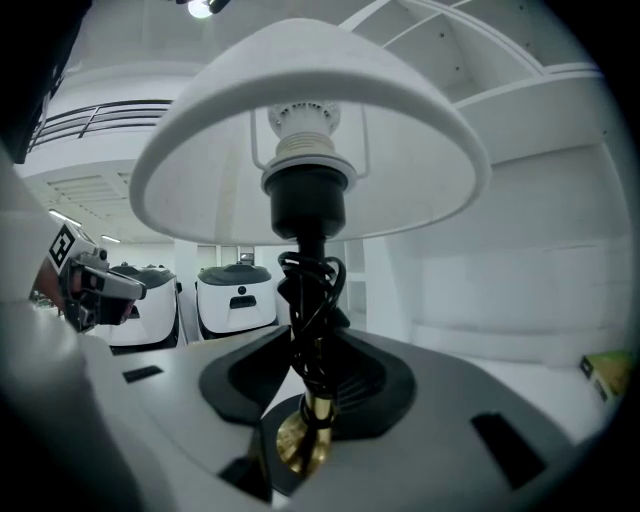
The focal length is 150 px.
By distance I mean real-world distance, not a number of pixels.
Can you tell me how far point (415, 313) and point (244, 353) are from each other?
496 mm

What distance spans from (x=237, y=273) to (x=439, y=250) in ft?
3.296

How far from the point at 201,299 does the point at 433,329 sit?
113.7 centimetres

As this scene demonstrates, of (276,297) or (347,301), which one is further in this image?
(276,297)

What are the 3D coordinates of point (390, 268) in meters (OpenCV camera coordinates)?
(0.165, 0.034, 0.334)

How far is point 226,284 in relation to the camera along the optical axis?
0.804 m

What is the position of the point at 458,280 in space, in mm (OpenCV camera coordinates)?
(380, 72, 325)

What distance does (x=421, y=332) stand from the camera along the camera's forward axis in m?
0.368

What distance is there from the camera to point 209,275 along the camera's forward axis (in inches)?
31.22

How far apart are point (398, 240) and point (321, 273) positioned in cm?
34.2

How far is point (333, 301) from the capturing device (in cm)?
9.7

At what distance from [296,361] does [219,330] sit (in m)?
0.919

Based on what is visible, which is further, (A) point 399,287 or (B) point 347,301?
(B) point 347,301

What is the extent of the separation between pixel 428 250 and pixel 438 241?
3.9cm

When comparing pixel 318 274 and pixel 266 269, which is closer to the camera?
pixel 318 274

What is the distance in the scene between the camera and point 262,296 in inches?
36.84

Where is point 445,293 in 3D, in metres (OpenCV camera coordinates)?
(0.357, 0.112, 0.350)

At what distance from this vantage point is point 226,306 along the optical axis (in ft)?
2.581

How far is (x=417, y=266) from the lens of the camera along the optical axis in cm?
41.3

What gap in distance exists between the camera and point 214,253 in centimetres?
390.9

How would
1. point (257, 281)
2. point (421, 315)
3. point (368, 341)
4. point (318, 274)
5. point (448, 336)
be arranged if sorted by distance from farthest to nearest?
point (257, 281) → point (421, 315) → point (448, 336) → point (318, 274) → point (368, 341)

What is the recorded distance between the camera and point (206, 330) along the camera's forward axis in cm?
71.2

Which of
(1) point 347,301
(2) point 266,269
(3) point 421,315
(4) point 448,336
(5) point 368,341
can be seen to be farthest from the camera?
(2) point 266,269
